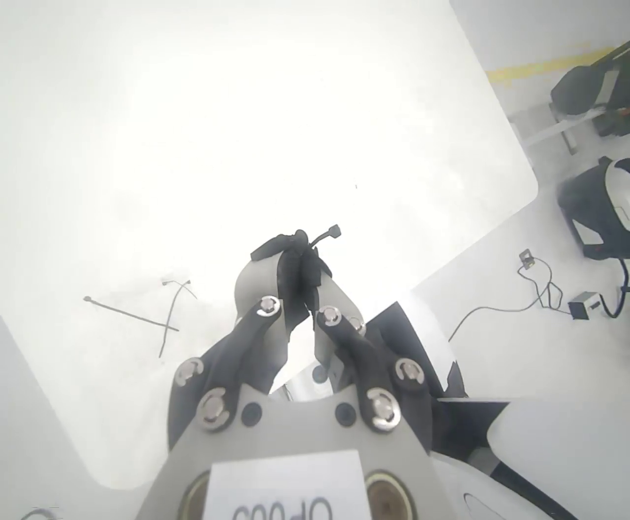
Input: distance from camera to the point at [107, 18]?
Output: Depth: 305 millimeters.
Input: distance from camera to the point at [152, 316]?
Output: Depth: 272 millimeters.
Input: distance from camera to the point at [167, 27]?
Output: Depth: 329 millimeters.
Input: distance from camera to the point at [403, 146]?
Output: Depth: 445 millimeters.
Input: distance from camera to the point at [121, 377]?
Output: Depth: 255 millimeters.
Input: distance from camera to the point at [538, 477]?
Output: Depth: 309 millimeters.
